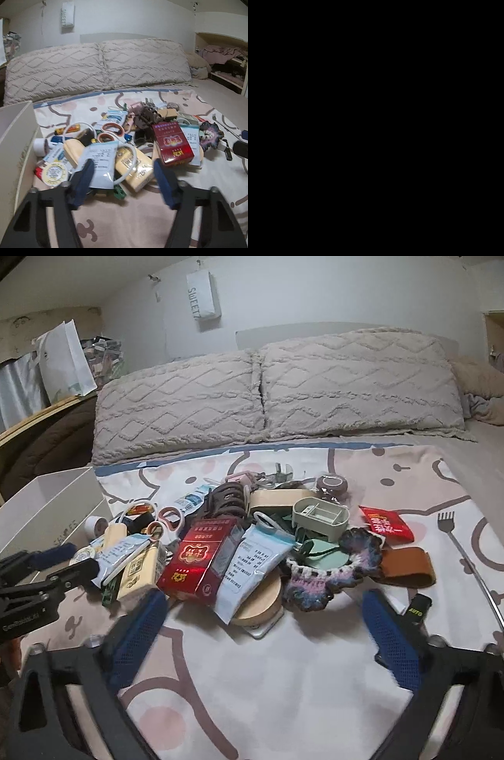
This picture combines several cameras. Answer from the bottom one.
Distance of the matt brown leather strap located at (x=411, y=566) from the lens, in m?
0.190 meters
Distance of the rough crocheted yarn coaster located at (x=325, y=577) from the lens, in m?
0.175 meters
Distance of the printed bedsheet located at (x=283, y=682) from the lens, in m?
0.144 meters
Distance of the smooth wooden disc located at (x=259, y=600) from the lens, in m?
0.191 meters
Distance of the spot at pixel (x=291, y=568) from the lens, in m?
0.199 meters
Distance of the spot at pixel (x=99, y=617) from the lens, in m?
0.224 meters
